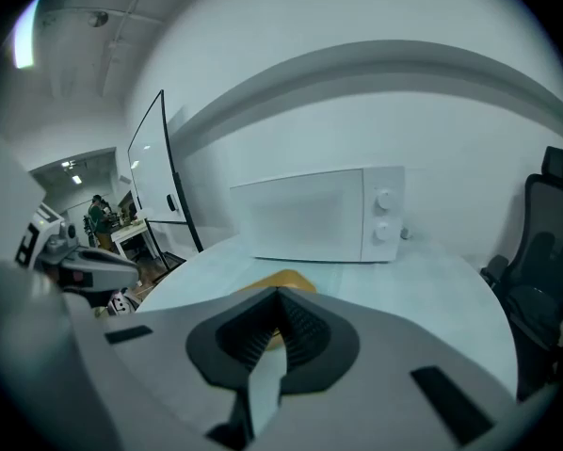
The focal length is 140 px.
Q1. Work out whether the point at [255, 246] or the point at [167, 232] is the more distant one.
A1. point at [167, 232]

Q2. Between the yellow container @ [281, 281] and the point at [251, 227], how much farther out is the latter, in millimeters? Digits only.
A2. 94

Q3. What is the direct line distance between the point at [273, 165] and the yellow container @ [281, 281], in millimeters? Digits only.
A3. 620

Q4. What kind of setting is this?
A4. It is an indoor room with white walls, like a lab or office workspace.

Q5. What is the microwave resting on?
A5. The microwave is on a round, light-colored table.

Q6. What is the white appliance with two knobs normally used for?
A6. It looks like a microwave, which is used for heating food.

